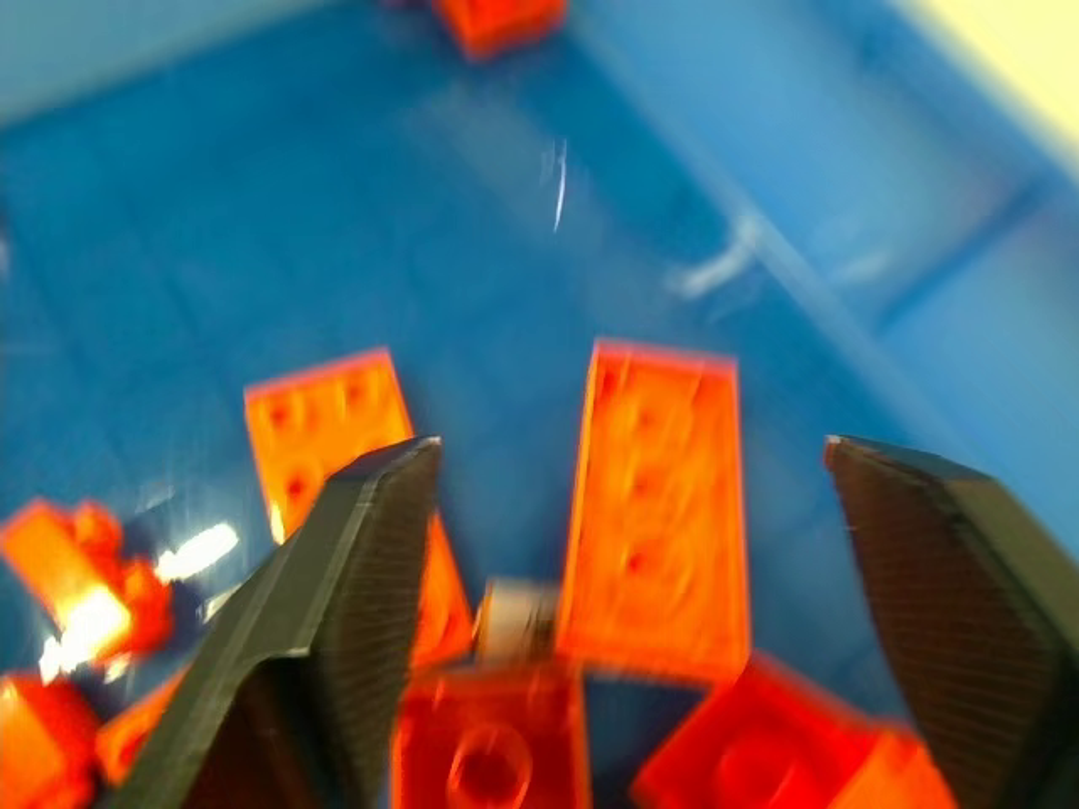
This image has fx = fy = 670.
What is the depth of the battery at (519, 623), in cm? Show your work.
Real size ≈ 1.4 cm
Edge pixels: (477, 619), (553, 627)
Apparent size = √((553 - 477)² + (627 - 619)²) = 76 px
Depth = focal length × real size / apparent size = 670 × 1.4 / 76 = 12.3 cm
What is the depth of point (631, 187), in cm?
17.4
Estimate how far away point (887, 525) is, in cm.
8.5
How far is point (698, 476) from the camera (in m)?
0.132
